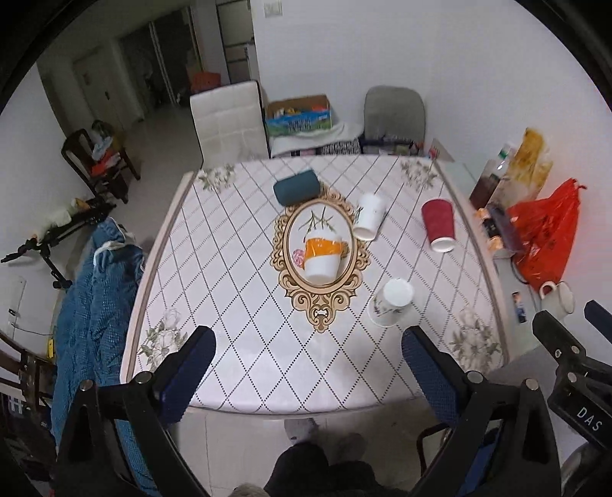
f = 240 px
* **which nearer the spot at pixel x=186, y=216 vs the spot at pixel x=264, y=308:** spot at pixel x=264, y=308
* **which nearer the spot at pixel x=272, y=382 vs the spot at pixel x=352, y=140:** spot at pixel x=272, y=382
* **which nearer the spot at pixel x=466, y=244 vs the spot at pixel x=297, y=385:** spot at pixel x=297, y=385
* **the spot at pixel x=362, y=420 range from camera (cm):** 87.5
